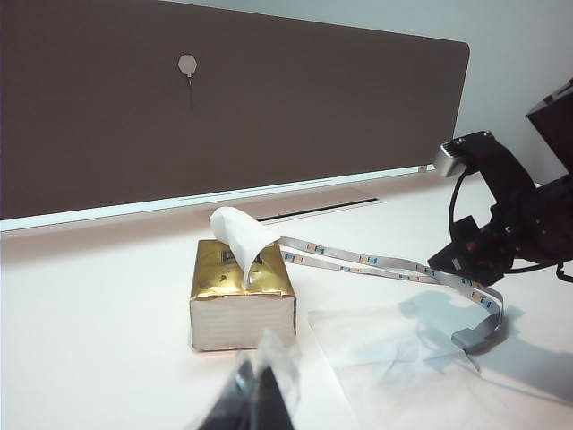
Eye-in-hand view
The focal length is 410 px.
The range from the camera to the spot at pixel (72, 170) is 62 centimetres.
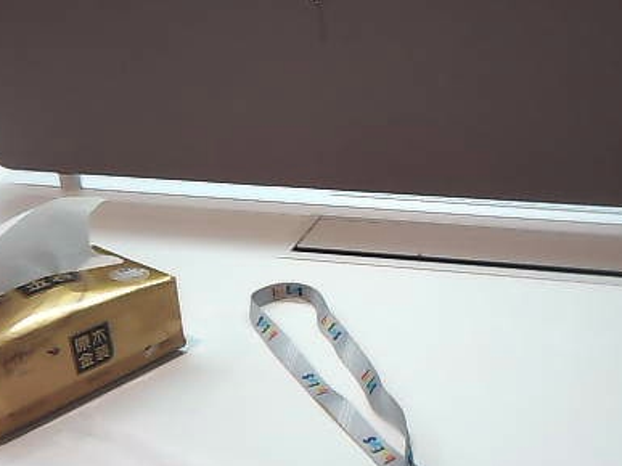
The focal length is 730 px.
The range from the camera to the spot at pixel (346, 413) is 44 centimetres.
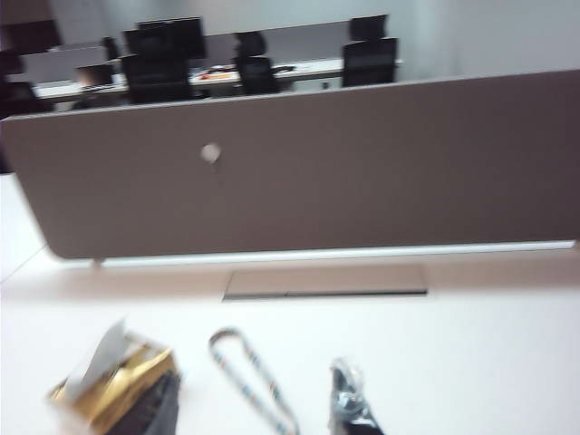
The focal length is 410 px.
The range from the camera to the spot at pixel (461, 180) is 74 centimetres.
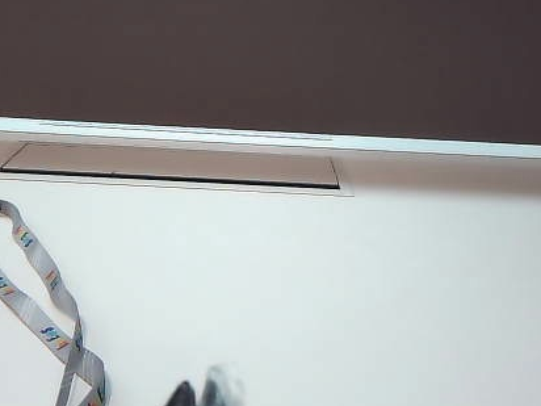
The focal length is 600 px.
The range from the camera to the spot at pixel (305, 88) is 72 centimetres.
